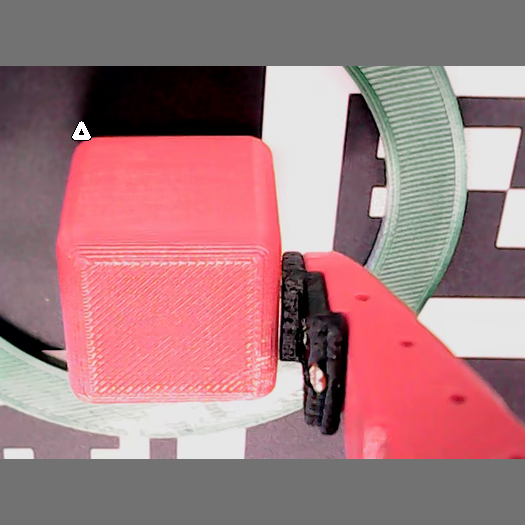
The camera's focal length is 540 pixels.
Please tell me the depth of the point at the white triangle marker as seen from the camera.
Approx. 7.3 cm.

